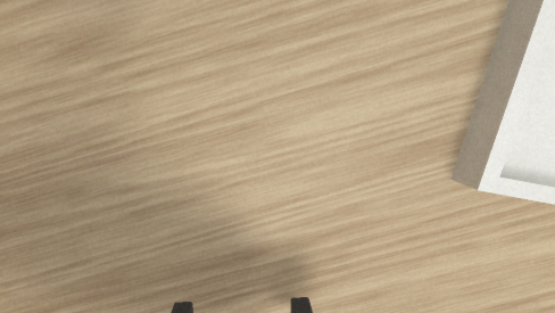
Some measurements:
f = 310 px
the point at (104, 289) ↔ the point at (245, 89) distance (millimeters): 137
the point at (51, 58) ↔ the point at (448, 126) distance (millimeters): 200
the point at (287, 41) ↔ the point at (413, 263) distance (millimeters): 137
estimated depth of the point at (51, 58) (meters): 0.142
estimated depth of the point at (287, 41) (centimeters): 14.9
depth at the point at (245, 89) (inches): 6.0
